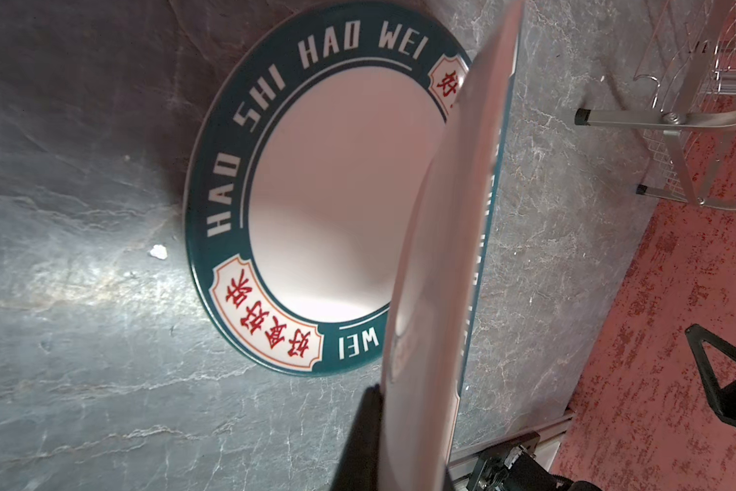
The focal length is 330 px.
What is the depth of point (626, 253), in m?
0.623
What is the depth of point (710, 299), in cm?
63.1
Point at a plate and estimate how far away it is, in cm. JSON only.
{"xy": [320, 136], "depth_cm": 15.5}
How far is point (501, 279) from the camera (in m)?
0.343
